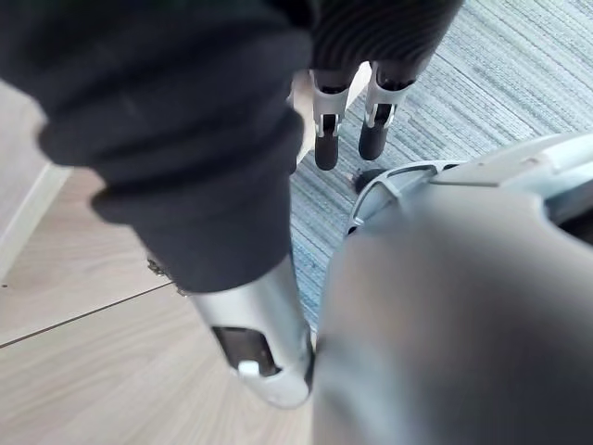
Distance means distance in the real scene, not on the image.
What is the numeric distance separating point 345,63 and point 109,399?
33.3 cm

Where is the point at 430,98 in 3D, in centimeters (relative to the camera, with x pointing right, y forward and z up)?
(27.8, 55.1, 26.2)

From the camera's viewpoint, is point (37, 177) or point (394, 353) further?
point (37, 177)

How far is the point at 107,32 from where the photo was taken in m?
0.04

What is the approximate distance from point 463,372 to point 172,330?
15.47 inches

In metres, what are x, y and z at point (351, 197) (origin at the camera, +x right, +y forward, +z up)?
(0.133, 0.590, 0.076)

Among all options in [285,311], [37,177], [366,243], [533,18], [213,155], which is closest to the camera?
[213,155]

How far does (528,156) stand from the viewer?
0.11 m

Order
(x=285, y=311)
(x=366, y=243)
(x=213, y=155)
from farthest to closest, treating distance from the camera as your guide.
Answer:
1. (x=366, y=243)
2. (x=285, y=311)
3. (x=213, y=155)

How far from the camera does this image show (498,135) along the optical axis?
1.739 ft

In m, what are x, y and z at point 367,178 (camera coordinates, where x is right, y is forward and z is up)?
(0.164, 0.581, 0.113)

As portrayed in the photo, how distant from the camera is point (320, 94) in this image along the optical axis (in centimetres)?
16.1

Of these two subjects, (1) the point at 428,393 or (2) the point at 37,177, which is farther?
(2) the point at 37,177

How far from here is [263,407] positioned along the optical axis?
447 millimetres

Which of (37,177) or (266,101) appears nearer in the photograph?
(266,101)

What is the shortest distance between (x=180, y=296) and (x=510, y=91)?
69.4cm

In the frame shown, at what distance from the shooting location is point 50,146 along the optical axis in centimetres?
4.8

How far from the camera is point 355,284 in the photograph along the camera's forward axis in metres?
0.10

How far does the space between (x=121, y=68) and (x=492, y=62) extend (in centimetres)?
70.0

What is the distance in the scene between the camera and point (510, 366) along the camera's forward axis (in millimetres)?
67

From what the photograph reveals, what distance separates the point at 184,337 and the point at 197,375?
0.181 feet

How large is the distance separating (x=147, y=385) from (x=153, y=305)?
11.1 cm

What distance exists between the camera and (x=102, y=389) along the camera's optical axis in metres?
0.27
